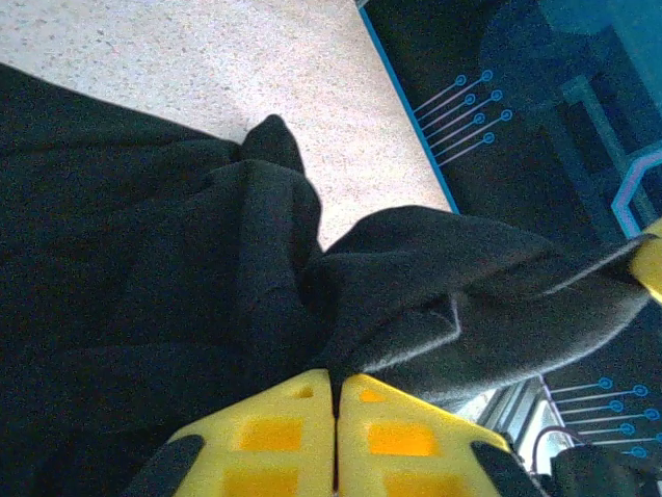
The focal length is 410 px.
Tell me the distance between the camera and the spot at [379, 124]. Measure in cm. Around 59 centimeters.
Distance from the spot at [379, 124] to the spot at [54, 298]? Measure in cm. Around 49 centimeters.
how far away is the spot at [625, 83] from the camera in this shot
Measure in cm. Around 55 centimeters.
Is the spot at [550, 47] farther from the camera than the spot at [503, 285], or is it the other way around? The spot at [550, 47].
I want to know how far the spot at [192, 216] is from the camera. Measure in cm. Around 20 centimeters.
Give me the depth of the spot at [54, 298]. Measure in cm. Around 19 centimeters.
